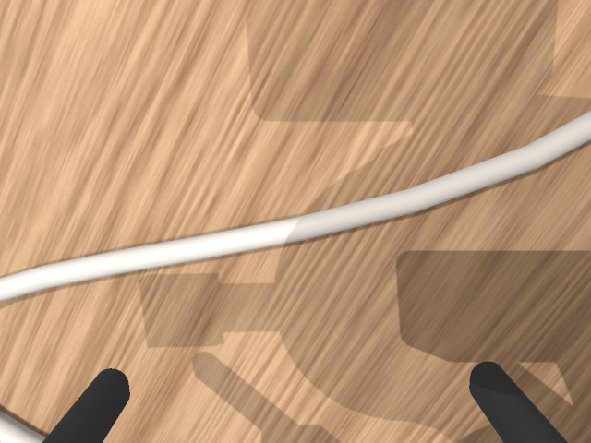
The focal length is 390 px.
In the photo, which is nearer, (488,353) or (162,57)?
(162,57)

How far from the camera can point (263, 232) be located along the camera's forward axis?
109 mm

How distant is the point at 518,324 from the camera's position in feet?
0.401

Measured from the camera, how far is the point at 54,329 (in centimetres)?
12.3

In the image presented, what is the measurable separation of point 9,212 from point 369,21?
0.377 ft

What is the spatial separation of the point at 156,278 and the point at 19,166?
49 mm

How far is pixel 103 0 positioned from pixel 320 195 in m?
0.076

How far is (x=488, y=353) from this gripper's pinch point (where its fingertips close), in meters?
0.069

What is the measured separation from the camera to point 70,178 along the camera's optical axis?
4.39 inches

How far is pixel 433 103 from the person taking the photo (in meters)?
0.106

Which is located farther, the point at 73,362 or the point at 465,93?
the point at 73,362

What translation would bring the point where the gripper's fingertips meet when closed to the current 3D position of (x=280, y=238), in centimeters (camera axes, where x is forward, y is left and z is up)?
(1.5, 0.5, 3.4)

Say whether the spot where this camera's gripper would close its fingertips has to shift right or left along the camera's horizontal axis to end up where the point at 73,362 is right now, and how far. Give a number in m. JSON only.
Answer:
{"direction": "left", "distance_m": 0.073}

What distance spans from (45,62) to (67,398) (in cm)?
10.4

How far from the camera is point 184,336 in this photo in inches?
4.86

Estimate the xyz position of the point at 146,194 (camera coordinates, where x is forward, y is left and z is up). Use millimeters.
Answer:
(113, 43, 8)

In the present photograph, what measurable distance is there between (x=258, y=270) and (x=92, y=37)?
0.255ft

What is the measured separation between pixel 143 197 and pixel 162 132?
0.77 inches

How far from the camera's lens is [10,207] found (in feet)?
0.373

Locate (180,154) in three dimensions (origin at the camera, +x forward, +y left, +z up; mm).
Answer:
(110, 32, 19)

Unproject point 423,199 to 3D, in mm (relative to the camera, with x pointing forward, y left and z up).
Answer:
(106, -35, 6)

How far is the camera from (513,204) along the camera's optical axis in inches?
4.45

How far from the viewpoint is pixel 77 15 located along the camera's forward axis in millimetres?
101
